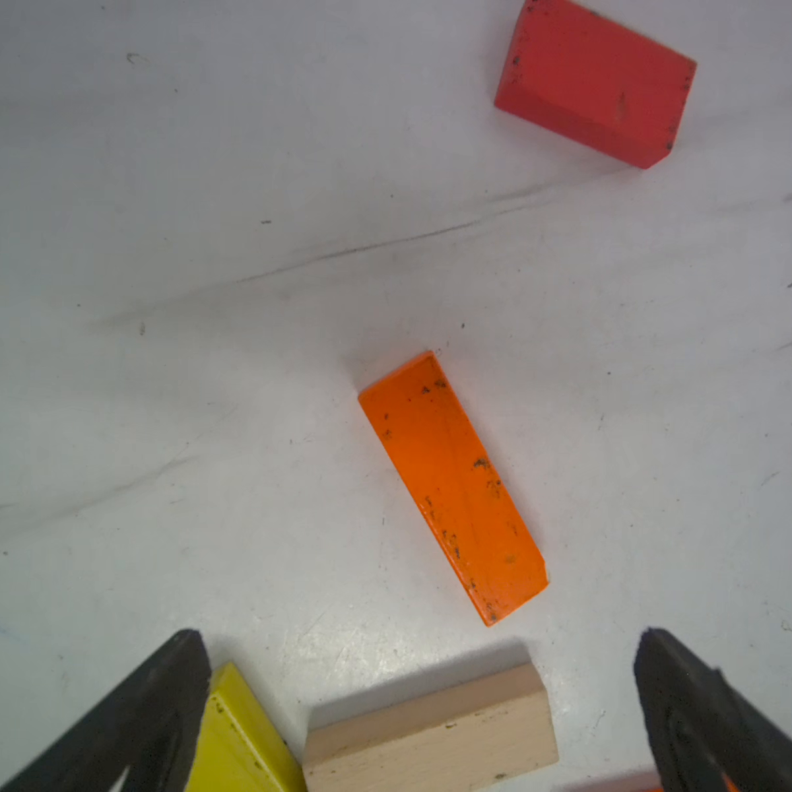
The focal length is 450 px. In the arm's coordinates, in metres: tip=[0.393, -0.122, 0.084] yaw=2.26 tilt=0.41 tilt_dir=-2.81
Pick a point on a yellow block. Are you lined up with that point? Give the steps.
Yellow block: pixel (246, 760)
Going straight down, the gripper lands at: (383, 530)
Gap right in the picture ≈ -0.048 m
Gap up in the picture ≈ -0.068 m
Picture right, in the arm's axes = (cos(yaw), sin(yaw)) = (cos(2.26), sin(2.26)) = (-0.636, 0.772)
Picture up, in the arm's axes = (-sin(yaw), cos(yaw)) = (-0.772, -0.636)
Move = gap right × picture right + gap up × picture up = -0.048 × (-0.636, 0.772) + (-0.068) × (-0.772, -0.636) = (0.083, 0.006) m
Goal = tip + move = (0.393, -0.122) + (0.083, 0.006) = (0.476, -0.116) m
Length of the move = √(0.083² + 0.006²) = 0.083 m
Lined up (within 0.02 m)? 0.083 ≥ 0.02, so no
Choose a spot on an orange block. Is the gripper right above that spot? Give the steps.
Orange block: pixel (413, 408)
Going straight down, the gripper lands at: (383, 530)
Gap right in the picture ≈ 0.009 m
Gap up in the picture ≈ 0.042 m
Picture right, in the arm's axes = (cos(yaw), sin(yaw)) = (cos(2.26), sin(2.26)) = (-0.636, 0.772)
Picture up, in the arm's axes = (-sin(yaw), cos(yaw)) = (-0.772, -0.636)
Move = gap right × picture right + gap up × picture up = 0.009 × (-0.636, 0.772) + 0.042 × (-0.772, -0.636) = (-0.038, -0.020) m
Goal = tip + move = (0.393, -0.122) + (-0.038, -0.020) = (0.355, -0.142) m
Length of the move = √((-0.038)² + (-0.020)²) = 0.043 m
Lined up (within 0.02 m)? 0.043 ≥ 0.02, so no
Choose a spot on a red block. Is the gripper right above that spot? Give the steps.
Red block: pixel (594, 80)
Going straight down, the gripper lands at: (383, 530)
Gap right in the picture ≈ 0.067 m
Gap up in the picture ≈ 0.139 m
Picture right, in the arm's axes = (cos(yaw), sin(yaw)) = (cos(2.26), sin(2.26)) = (-0.636, 0.772)
Picture up, in the arm's axes = (-sin(yaw), cos(yaw)) = (-0.772, -0.636)
Move = gap right × picture right + gap up × picture up = 0.067 × (-0.636, 0.772) + 0.139 × (-0.772, -0.636) = (-0.150, -0.037) m
Goal = tip + move = (0.393, -0.122) + (-0.150, -0.037) = (0.243, -0.159) m
Length of the move = √((-0.150)² + (-0.037)²) = 0.154 m
Lined up (within 0.02 m)? 0.154 ≥ 0.02, so no
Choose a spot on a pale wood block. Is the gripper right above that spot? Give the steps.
Pale wood block: pixel (470, 735)
Going straight down, the gripper lands at: (383, 530)
Gap right in the picture ≈ 0.029 m
Gap up in the picture ≈ -0.068 m
Picture right, in the arm's axes = (cos(yaw), sin(yaw)) = (cos(2.26), sin(2.26)) = (-0.636, 0.772)
Picture up, in the arm's axes = (-sin(yaw), cos(yaw)) = (-0.772, -0.636)
Move = gap right × picture right + gap up × picture up = 0.029 × (-0.636, 0.772) + (-0.068) × (-0.772, -0.636) = (0.034, 0.066) m
Goal = tip + move = (0.393, -0.122) + (0.034, 0.066) = (0.427, -0.056) m
Length of the move = √(0.034² + 0.066²) = 0.074 m
Lined up (within 0.02 m)? 0.074 ≥ 0.02, so no
